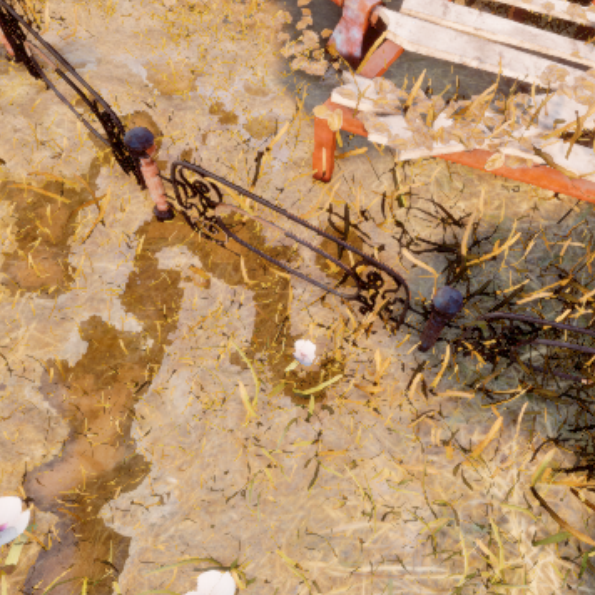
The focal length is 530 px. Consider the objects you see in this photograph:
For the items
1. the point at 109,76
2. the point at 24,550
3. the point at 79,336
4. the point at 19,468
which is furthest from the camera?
the point at 109,76

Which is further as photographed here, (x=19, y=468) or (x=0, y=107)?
(x=0, y=107)

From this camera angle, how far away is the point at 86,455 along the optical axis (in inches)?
124

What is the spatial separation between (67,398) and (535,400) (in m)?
2.67

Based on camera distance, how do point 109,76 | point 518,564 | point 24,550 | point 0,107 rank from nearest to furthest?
point 518,564
point 24,550
point 0,107
point 109,76

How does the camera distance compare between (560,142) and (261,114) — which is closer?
(560,142)

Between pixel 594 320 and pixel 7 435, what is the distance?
339 cm

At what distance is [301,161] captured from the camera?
414 centimetres

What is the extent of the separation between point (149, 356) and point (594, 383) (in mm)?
2648

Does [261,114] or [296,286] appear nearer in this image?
[296,286]

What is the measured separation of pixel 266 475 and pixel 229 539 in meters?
0.33

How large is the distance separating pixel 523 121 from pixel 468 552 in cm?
253

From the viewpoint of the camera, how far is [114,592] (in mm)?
2854

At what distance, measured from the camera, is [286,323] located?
3.41m

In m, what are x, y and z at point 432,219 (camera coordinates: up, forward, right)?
(0.58, 3.77, 1.00)

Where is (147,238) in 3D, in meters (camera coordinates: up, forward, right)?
(0.43, 3.81, -0.97)

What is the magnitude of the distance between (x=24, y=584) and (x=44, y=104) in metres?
3.16

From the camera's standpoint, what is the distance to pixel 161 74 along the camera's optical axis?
4373 mm

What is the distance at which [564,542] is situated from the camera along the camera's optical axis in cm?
270

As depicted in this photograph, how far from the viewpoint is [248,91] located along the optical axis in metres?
4.44

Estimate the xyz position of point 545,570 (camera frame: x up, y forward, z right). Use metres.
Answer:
(-1.33, 2.64, 1.23)

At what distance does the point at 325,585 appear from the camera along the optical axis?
109 inches

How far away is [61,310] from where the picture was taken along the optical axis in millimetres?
3548
